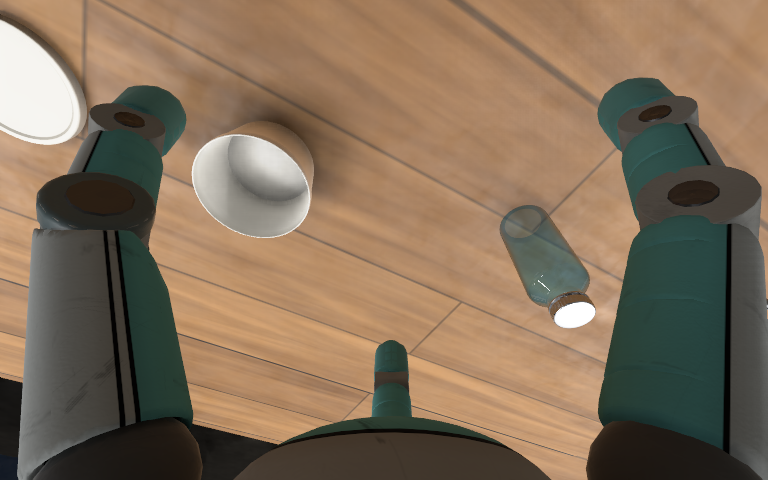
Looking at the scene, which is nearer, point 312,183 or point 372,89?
point 372,89

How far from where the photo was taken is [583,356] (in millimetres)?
509

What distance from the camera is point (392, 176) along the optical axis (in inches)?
13.32

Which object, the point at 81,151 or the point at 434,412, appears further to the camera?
the point at 434,412

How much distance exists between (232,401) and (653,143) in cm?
69.5

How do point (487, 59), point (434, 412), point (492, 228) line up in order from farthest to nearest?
point (434, 412) → point (492, 228) → point (487, 59)

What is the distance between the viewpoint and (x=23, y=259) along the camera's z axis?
0.413 metres

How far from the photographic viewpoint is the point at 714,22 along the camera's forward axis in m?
0.257

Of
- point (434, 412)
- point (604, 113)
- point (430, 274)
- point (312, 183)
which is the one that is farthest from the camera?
point (434, 412)

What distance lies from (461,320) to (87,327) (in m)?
0.446

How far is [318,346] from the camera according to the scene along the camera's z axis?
0.506 meters

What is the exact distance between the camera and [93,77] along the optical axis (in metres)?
0.288

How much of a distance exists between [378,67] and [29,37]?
10.77 inches

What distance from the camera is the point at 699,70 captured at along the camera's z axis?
0.277 meters

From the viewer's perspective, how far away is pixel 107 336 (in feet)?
0.197

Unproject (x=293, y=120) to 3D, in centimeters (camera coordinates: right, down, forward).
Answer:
(-8.2, -10.9, 30.7)

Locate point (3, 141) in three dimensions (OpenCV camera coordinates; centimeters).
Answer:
(-36.5, -9.5, 32.4)

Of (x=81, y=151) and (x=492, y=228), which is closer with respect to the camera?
(x=81, y=151)

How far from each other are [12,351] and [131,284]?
718 millimetres

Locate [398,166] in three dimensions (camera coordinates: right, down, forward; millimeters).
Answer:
(14, -72, 332)

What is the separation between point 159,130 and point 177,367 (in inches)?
3.28

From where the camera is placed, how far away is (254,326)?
481mm
